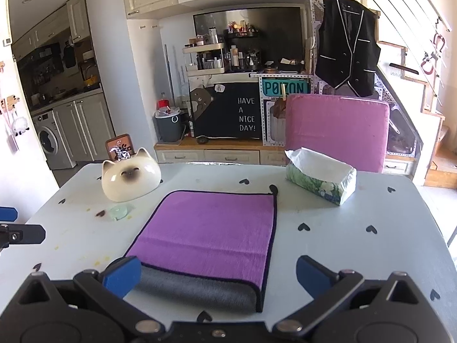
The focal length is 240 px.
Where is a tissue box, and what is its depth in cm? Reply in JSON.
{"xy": [323, 176], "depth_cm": 51.9}
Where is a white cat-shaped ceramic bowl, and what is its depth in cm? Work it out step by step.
Position in the image: (130, 178)
Edges: (124, 159), (137, 197)
Apparent span = sqrt((137 - 124)**2 + (197 - 159)**2) = 40 px
True span ~ 11.0 cm
Distance from the camera = focal length * true span / apparent span = 240 * 11.0 / 40 = 66.0 cm
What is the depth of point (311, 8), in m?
1.16
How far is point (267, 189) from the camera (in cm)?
61.0
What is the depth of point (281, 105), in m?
1.65
